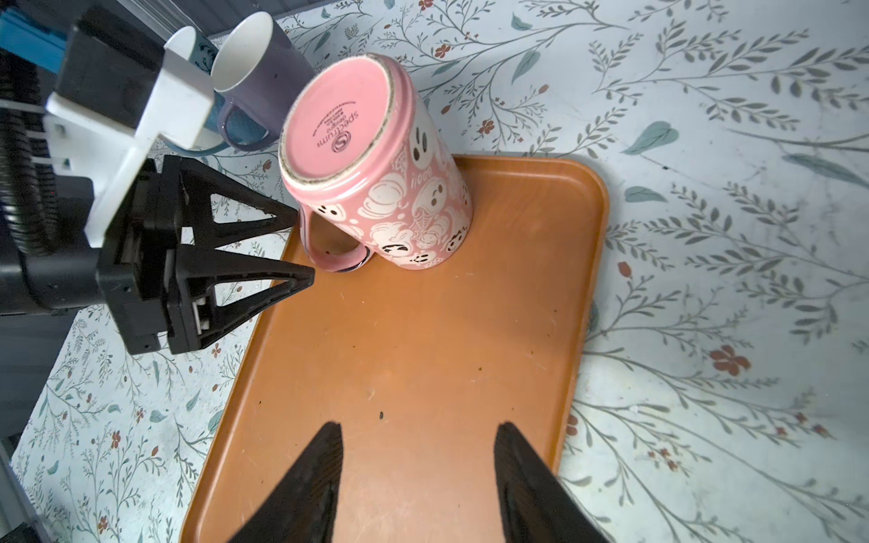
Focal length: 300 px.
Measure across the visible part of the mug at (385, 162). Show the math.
Physical size ≈ 8.3 cm
Endpoints: (300, 205), (439, 137)
Size in the image = √((439 − 300)² + (205 − 137)²) = 155 px
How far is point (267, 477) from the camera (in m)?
0.255
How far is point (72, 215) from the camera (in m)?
0.155
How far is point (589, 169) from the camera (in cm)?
20.1
